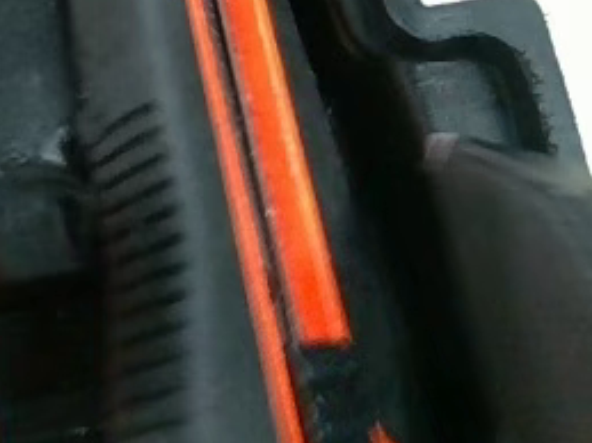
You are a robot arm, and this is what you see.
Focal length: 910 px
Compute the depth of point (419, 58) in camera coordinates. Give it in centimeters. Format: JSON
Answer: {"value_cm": 10.9}
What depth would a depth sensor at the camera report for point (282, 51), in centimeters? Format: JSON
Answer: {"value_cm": 10.9}
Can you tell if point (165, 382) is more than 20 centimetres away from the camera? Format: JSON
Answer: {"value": false}
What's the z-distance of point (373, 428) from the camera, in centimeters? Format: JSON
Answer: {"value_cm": 9.9}
